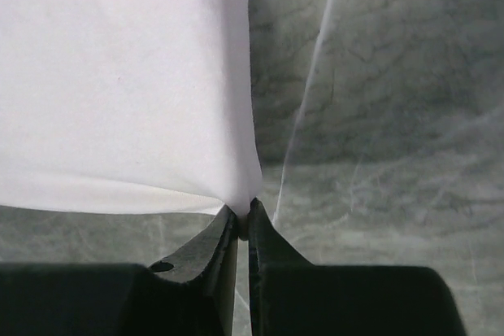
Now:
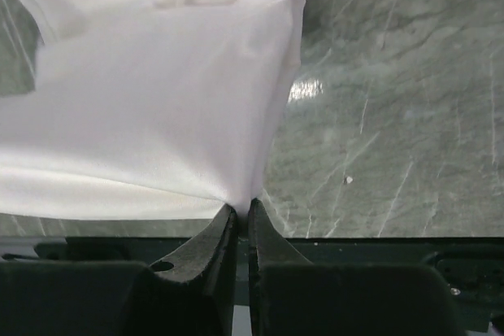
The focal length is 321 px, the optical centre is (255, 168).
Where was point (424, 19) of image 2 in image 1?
[491, 204]
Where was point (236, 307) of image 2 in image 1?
on the gripper
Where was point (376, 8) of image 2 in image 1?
[421, 183]
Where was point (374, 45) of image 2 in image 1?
[410, 219]
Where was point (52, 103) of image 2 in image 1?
out of view
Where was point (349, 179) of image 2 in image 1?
hidden
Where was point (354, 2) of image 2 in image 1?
[389, 173]
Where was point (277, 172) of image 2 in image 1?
hidden
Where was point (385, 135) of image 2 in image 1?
hidden
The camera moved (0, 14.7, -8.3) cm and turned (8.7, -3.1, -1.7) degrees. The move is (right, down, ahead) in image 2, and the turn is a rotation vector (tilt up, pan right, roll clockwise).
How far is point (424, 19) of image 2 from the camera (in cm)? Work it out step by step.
Match in image 1: (491, 204)
Lens distortion: small
Corrected for the turn = (491, 204) rotated by (-8.7, 3.1, 1.7) degrees = (525, 265)
Shift in y = 265 − 19 = 246 px
Pixels from centre = 265 − 168 = 97 px
Depth = (focal length × move down − pixels from centre × move ahead) / shift = (321 × 14.7 − 97 × (-8.3)) / 246 = (4718.7 − (-805.1)) / 246 = 5523.8 / 246 = 22.5 cm
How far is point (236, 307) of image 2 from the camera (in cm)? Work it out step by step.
Match in image 1: it moves with the camera, so can't triangulate
Depth by eye ≈ 4.8 cm
